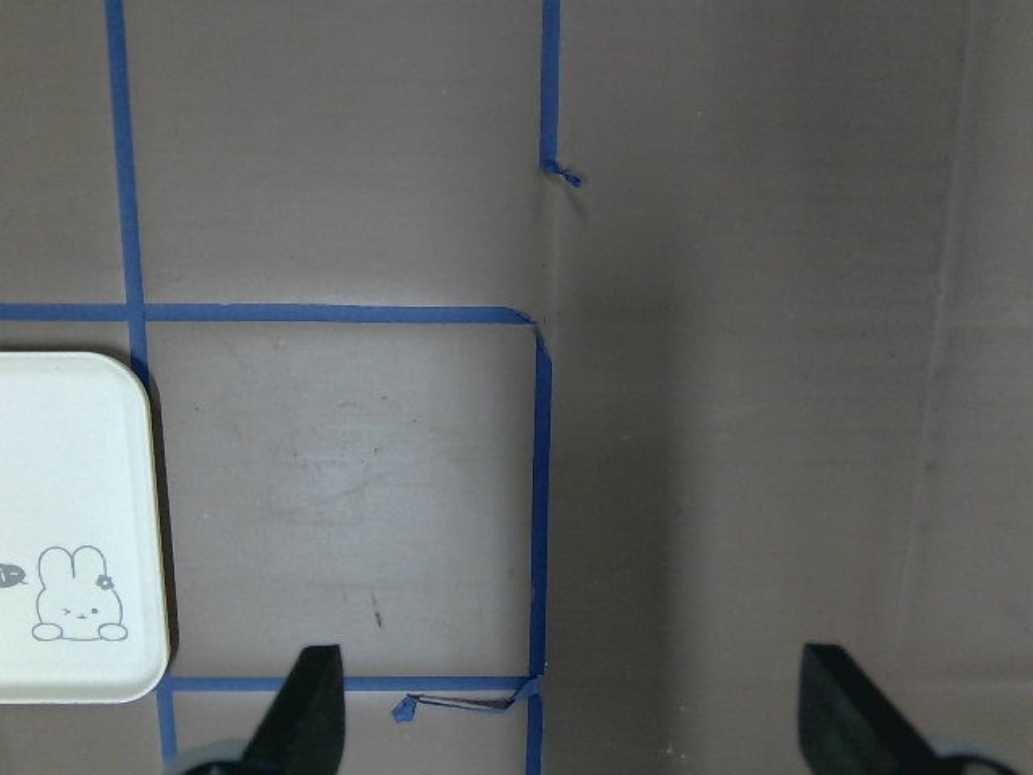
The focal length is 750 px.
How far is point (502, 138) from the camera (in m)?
0.427
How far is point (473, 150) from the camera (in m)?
0.428
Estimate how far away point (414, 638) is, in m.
0.482
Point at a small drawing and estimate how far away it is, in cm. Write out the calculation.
Pixel: (76, 604)
Edges: (41, 593), (115, 593)
Size in the image = 115 - 41 = 74 px
True size ≈ 4.6 cm
Depth = focal length × true size / size in the image = 750 × 4.6 / 74 = 46.6 cm
